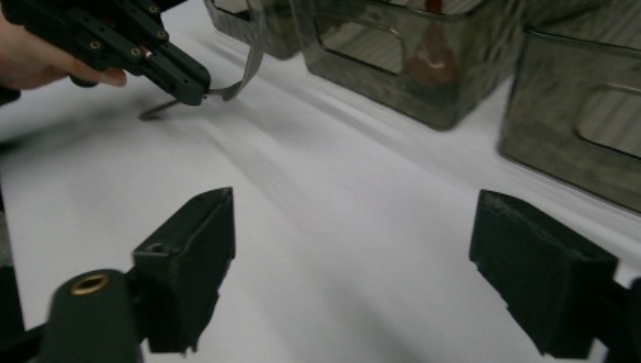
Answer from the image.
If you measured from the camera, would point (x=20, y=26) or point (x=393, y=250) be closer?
point (x=393, y=250)
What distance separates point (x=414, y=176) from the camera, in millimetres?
199 mm
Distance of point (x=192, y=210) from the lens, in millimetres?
79 mm
